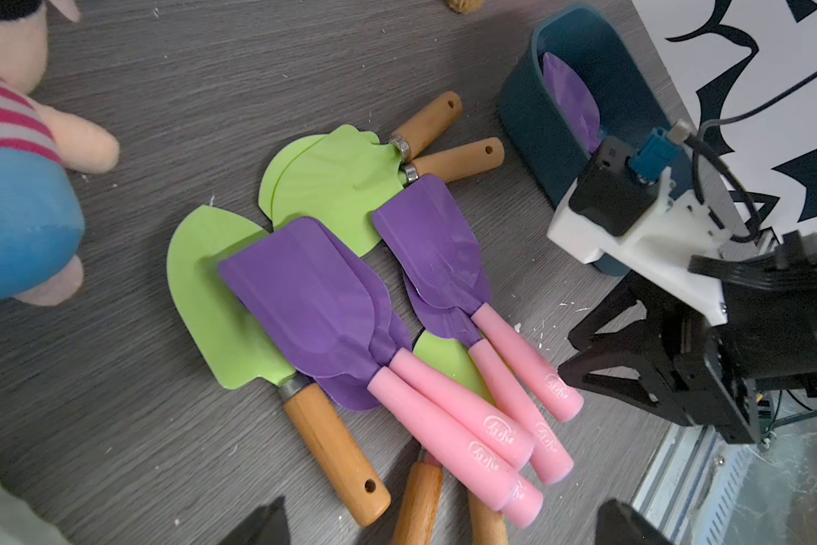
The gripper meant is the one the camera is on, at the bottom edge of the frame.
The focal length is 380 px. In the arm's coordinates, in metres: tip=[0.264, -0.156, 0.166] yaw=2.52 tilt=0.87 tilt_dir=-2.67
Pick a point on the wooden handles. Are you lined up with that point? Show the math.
Wooden handles: pixel (336, 456)
Where the gripper would land if lowered vertically: (323, 475)
Offset right in the image ≈ 0.006 m
Offset up in the image ≈ 0.009 m
Image right, in the arm's axes = (cos(yaw), sin(yaw)) = (cos(2.52), sin(2.52)) = (-0.813, 0.582)
Image up, in the arm's axes = (-sin(yaw), cos(yaw)) = (-0.582, -0.813)
Move = offset right × image right + offset up × image up = 0.006 × (-0.813, 0.582) + 0.009 × (-0.582, -0.813) = (-0.010, -0.004) m
New position = tip + move = (0.264, -0.156) + (-0.010, -0.004) = (0.254, -0.160) m
Length of the move = √((-0.010)² + (-0.004)²) = 0.011 m
Lined up (within 0.02 m)? 0.011 < 0.02, so yes
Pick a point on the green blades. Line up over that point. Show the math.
Green blades: pixel (213, 294)
Where the gripper would land if lowered vertically: (323, 475)
Offset right in the image ≈ -0.064 m
Offset up in the image ≈ 0.088 m
Image right, in the arm's axes = (cos(yaw), sin(yaw)) = (cos(2.52), sin(2.52)) = (-0.813, 0.582)
Image up, in the arm's axes = (-sin(yaw), cos(yaw)) = (-0.582, -0.813)
Move = offset right × image right + offset up × image up = -0.064 × (-0.813, 0.582) + 0.088 × (-0.582, -0.813) = (0.001, -0.109) m
New position = tip + move = (0.264, -0.156) + (0.001, -0.109) = (0.265, -0.265) m
Length of the move = √(0.001² + (-0.109)²) = 0.109 m
Lined up already (within 0.02 m)? 0.109 ≥ 0.02, so no
